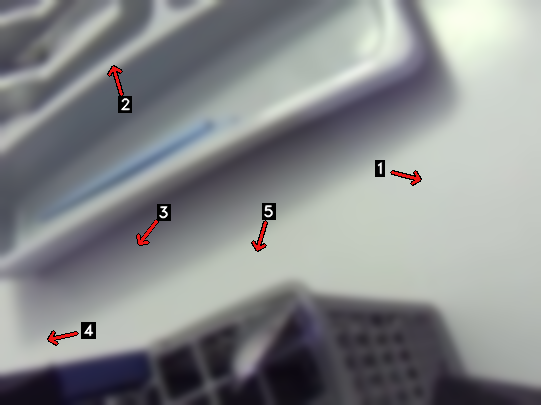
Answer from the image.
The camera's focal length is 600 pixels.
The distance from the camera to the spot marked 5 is 12.8 inches.
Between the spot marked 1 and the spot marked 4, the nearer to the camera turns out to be the spot marked 1.
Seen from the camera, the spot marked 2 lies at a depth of 13.5 inches.
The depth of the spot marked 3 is 14.8 inches.
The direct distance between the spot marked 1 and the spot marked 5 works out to 3.8 inches.
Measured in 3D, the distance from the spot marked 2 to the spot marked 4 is 8.3 inches.
